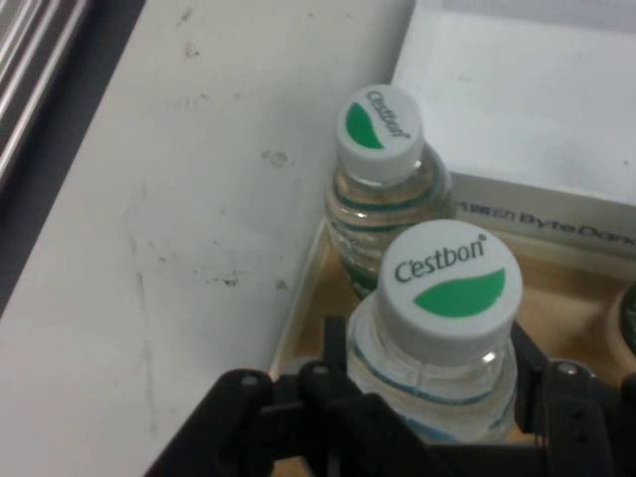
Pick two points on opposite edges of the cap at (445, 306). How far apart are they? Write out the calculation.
Actual size ≈ 3.5 cm
Edge pixels: (434, 364), (463, 223)
Apparent size = √((463 - 434)² + (364 - 223)²) = 144 px
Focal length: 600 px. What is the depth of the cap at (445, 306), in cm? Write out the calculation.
Depth = focal length · actual size / apparent size = 600 · 3.5 / 144 = 14.6 cm
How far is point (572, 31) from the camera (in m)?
0.429
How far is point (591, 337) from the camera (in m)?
0.351
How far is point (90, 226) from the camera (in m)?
0.436
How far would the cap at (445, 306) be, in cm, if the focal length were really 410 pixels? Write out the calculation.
Depth = focal length · actual size / apparent size = 410 · 3.5 / 144 = 10.0 cm
